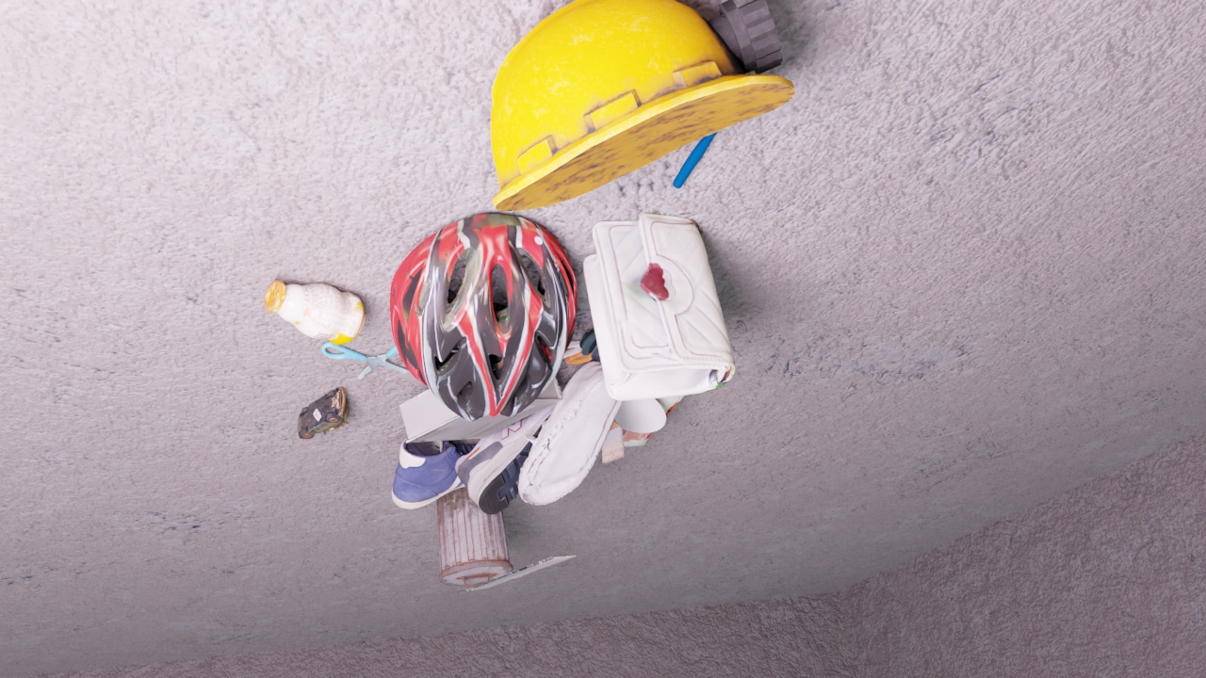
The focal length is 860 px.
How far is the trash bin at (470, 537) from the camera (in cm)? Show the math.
Opposite edges: (463, 487), (463, 587)
Real size across the line of sight ≈ 18.2 cm
Apparent size = 587 - 487 = 100 px
Distance from the camera = focal length · real size / apparent size = 860 · 18.2 / 100 = 156.5 cm
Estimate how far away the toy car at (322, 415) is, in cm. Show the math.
Opposite edges: (297, 429), (348, 401)
Real size across the line of sight ≈ 8.4 cm
Apparent size = √((348 - 297)² + (429 - 401)²) = 58 px
Distance from the camera = focal length · real size / apparent size = 860 · 8.4 / 58 = 124.6 cm
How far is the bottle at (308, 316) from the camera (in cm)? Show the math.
Opposite edges: (264, 297), (363, 322)
Real size across the line of sight ≈ 11.6 cm
Apparent size = √((363 - 264)² + (322 - 297)²) = 102 px
Distance from the camera = focal length · real size / apparent size = 860 · 11.6 / 102 = 97.8 cm
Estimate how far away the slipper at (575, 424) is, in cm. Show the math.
Opposite edges: (599, 364), (526, 502)
Real size across the line of sight ≈ 23.2 cm
Apparent size = √((599 - 526)² + (502 - 364)²) = 156 px
Distance from the camera = focal length · real size / apparent size = 860 · 23.2 / 156 = 127.9 cm
